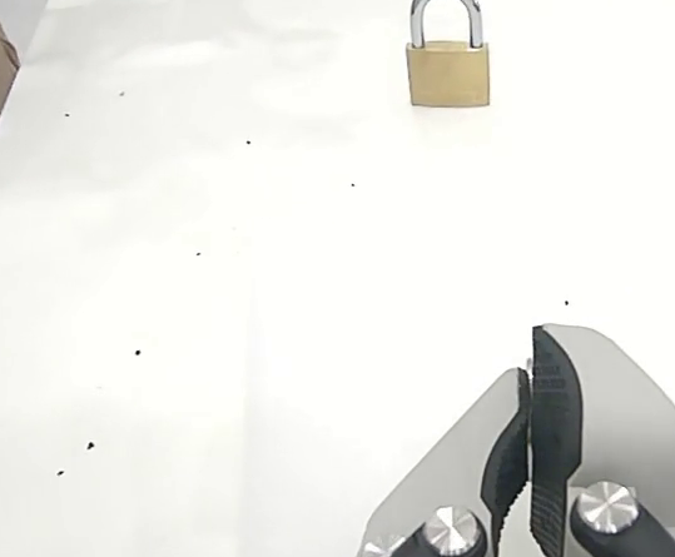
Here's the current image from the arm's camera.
* **measured depth of the spot at (34, 433):** 241 millimetres
* **measured depth of the spot at (179, 215):** 322 millimetres
* **measured depth of the spot at (574, 237):** 261 millimetres
* **measured depth of the spot at (252, 247):** 295 millimetres
* **measured depth of the spot at (659, 321):** 216 millimetres
